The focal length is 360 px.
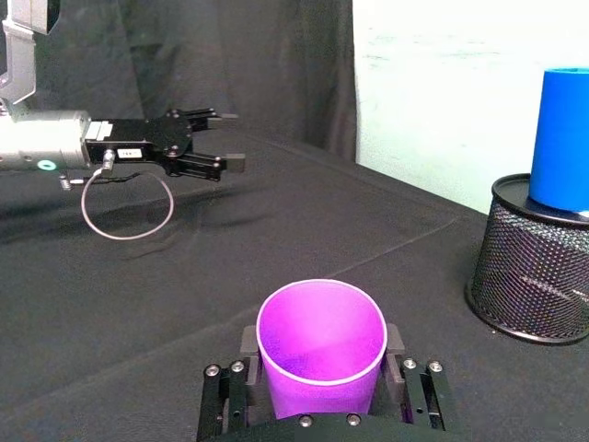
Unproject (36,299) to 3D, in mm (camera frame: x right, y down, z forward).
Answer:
(-227, 69, 317)

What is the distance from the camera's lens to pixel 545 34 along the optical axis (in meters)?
0.563

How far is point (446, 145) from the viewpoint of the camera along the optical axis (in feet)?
2.553

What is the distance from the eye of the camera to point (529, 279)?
0.240 metres

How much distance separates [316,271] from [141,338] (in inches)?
6.27

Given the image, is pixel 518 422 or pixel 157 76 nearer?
pixel 518 422

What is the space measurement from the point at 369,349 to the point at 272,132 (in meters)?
0.721

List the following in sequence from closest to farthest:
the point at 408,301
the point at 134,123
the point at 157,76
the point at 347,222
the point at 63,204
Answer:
1. the point at 408,301
2. the point at 134,123
3. the point at 347,222
4. the point at 63,204
5. the point at 157,76

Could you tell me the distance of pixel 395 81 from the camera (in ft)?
2.817

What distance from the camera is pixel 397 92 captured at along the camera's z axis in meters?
0.861

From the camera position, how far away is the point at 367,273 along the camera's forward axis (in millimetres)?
336

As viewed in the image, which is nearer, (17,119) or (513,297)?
(513,297)

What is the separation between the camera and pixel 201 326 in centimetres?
28.2

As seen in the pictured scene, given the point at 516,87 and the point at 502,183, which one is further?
the point at 516,87

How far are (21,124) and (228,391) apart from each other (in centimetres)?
32.0

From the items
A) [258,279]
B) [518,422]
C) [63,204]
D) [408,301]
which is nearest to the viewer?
[518,422]

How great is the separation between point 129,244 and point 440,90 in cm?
67.5

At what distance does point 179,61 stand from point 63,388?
0.687 m

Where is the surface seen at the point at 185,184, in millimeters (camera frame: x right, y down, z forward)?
(-165, -56, 552)

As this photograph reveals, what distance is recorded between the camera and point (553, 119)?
0.711ft

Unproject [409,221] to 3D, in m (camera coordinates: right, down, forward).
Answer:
(0.137, 0.000, 0.427)

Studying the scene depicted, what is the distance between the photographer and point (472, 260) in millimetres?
349

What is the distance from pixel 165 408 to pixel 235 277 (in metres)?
0.135
